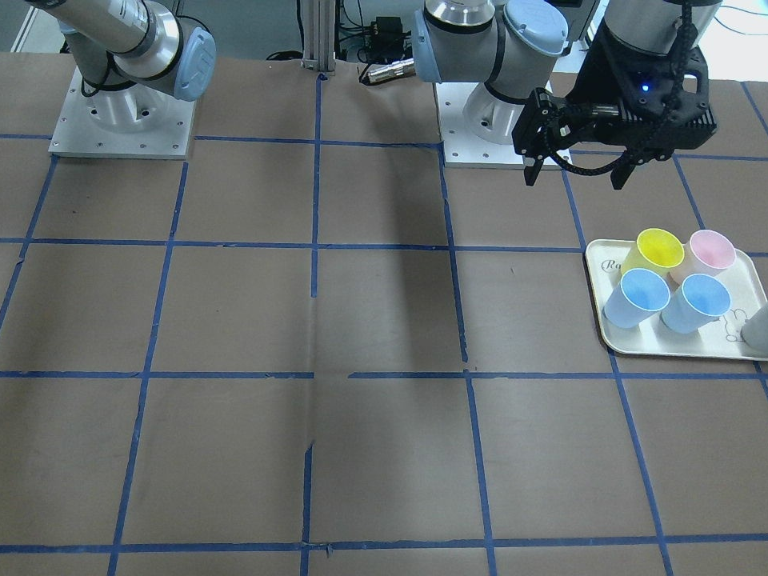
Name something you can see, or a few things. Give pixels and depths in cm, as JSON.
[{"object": "pink cup", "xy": [706, 252], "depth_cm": 94.4}, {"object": "yellow cup", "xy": [656, 250], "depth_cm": 93.7}, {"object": "cream plastic tray", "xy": [606, 259], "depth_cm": 98.1}, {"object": "blue cup near tray corner", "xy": [639, 292], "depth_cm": 90.5}]
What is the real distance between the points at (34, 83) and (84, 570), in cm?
94.1
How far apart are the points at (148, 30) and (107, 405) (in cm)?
54.4
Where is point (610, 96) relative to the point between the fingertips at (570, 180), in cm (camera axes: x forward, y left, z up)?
-12.5, 1.5, 4.4
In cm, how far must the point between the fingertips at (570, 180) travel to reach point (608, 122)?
17.3
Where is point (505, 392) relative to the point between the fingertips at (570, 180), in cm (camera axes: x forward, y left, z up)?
26.7, -0.2, -27.1
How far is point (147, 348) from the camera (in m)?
0.863
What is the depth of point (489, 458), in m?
0.801
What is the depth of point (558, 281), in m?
0.953
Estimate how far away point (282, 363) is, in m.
0.859
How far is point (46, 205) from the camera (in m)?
0.987
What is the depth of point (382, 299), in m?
0.919
